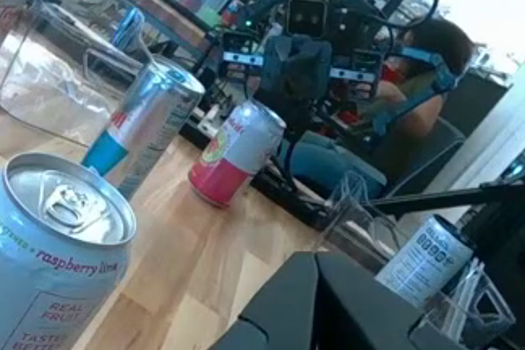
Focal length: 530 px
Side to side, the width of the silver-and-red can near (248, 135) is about 6.1 centimeters.
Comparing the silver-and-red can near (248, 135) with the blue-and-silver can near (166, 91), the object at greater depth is the silver-and-red can.
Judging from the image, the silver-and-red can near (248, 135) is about 12.5 centimeters long.
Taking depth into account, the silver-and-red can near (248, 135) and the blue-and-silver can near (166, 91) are 19.0 centimeters apart.
